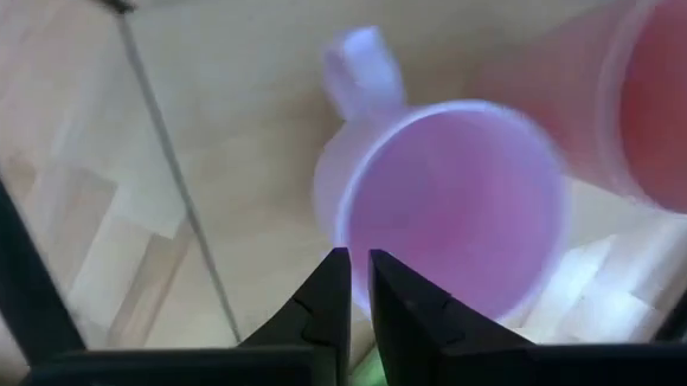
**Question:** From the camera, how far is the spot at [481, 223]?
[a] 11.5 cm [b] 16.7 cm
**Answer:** b

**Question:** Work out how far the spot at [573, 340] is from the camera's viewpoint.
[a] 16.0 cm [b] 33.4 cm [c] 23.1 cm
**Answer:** b

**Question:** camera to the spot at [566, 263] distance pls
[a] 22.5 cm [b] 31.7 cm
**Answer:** b

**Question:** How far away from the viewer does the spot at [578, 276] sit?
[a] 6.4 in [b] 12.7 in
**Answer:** b

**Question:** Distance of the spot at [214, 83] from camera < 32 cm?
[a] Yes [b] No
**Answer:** a

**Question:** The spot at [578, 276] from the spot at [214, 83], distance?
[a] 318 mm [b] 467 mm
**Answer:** a

